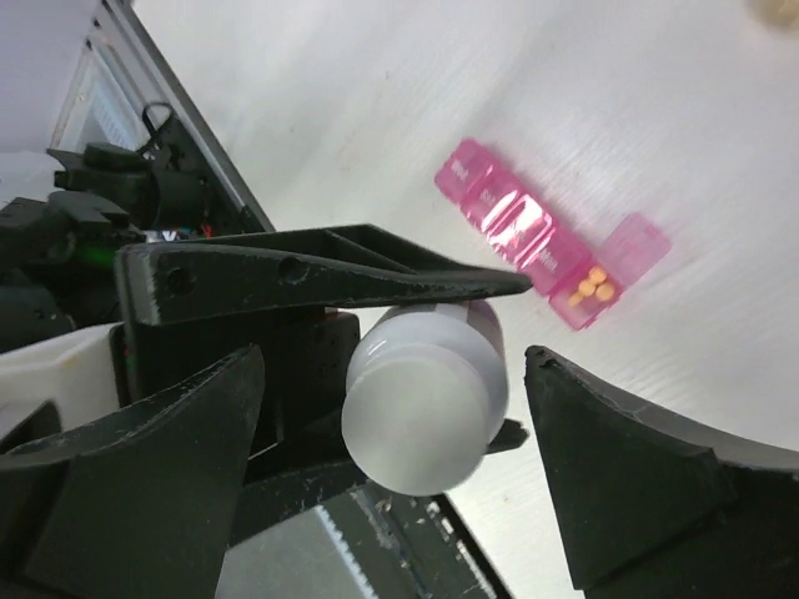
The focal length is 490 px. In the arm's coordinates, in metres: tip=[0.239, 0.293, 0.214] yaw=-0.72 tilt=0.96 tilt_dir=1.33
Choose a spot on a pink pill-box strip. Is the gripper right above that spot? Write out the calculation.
Pink pill-box strip: at (514, 219)
Where the gripper would land: (393, 356)
Error right in the picture ~ -0.026 m, ignoring height (the point only appears right of the landing spot because of the viewpoint)
Error up in the picture ~ 0.056 m
Picture right, in the arm's axes = (cos(yaw), sin(yaw)) = (cos(-0.72), sin(-0.72)) = (0.752, -0.659)
Picture up, in the arm's axes = (-sin(yaw), cos(yaw)) = (0.659, 0.752)
Move = error right * picture right + error up * picture up = -0.026 * (0.752, -0.659) + 0.056 * (0.659, 0.752) = (0.017, 0.059) m
New position = tip + move = (0.239, 0.293) + (0.017, 0.059) = (0.256, 0.352) m
Length of the move = sqrt(0.017**2 + 0.059**2) = 0.061 m
Lined up (within 0.02 m)? 0.061 >= 0.02, so no
